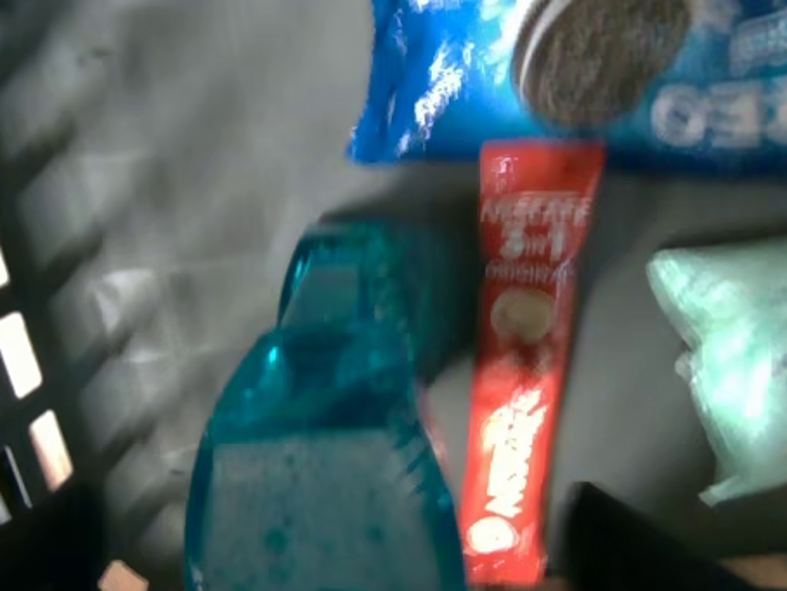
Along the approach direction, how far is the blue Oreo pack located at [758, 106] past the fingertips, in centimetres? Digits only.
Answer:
9
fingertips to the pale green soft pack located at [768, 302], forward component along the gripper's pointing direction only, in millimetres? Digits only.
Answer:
81
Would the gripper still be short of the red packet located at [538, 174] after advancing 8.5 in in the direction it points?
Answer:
no
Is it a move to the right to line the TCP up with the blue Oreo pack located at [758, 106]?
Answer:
yes
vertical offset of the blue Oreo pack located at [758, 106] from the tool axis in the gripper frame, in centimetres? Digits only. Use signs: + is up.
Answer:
6
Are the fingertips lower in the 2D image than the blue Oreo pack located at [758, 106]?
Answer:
yes
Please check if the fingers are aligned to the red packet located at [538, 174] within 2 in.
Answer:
no
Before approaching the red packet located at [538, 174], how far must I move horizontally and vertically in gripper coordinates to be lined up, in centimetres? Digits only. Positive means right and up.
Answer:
[6, 4]
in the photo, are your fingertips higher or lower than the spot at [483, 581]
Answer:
higher
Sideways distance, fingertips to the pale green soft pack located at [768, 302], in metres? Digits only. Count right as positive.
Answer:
0.13
